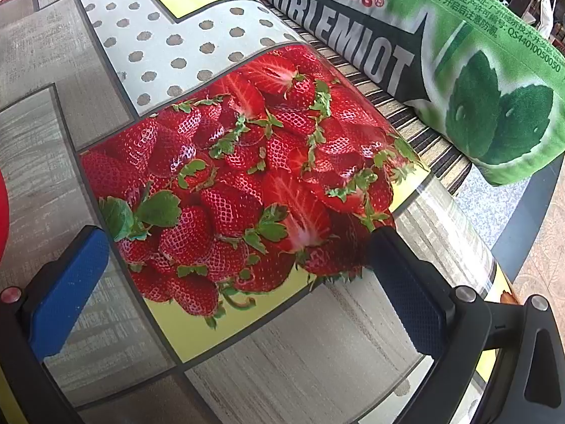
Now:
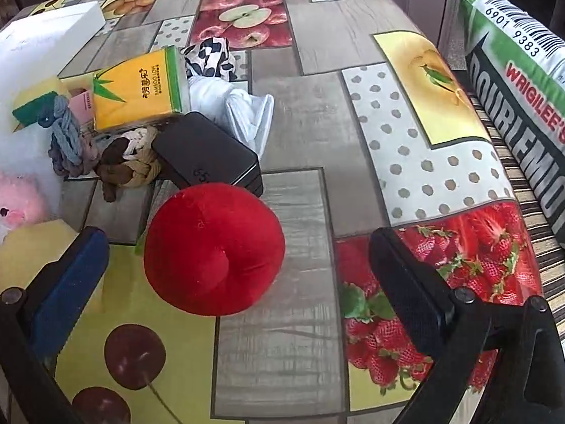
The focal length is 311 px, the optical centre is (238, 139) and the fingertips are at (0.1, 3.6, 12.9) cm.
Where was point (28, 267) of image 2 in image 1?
out of view
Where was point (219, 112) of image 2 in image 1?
out of view
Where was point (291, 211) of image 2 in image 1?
[26, 140]
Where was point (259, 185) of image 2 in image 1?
out of view
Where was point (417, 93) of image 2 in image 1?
out of view
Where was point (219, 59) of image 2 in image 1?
out of view
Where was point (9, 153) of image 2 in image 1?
out of view
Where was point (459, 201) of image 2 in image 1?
[223, 60]
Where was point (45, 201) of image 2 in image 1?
out of view
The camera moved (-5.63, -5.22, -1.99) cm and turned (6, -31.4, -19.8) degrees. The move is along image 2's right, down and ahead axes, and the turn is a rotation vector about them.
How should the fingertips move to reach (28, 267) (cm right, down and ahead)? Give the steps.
Same point in image 1: out of view, so can't triangulate
Estimated depth ≈ 13.8 cm
Right of the camera ≈ -12.2 cm
Down from the camera ≈ 7.4 cm
Offset = (right, down, depth) − fingertips = (-12.2, 7.4, 13.8) − (0.1, 3.6, 12.9) = (-12.3, 3.8, 0.9) cm
Between the fingers? no
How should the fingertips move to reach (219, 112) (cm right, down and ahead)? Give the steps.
Same point in image 1: out of view, so can't triangulate
Estimated depth ≈ 21.6 cm
Right of the camera = (x − centre x) × depth / focal length = (219 − 238) × 21.6 / 311 = -1.3 cm
Down from the camera = (y − centre y) × depth / focal length = (112 − 139) × 21.6 / 311 = -1.9 cm
Offset = (right, down, depth) − fingertips = (-1.3, -1.9, 21.6) − (0.1, 3.6, 12.9) = (-1.4, -5.5, 8.7) cm
Between the fingers? no
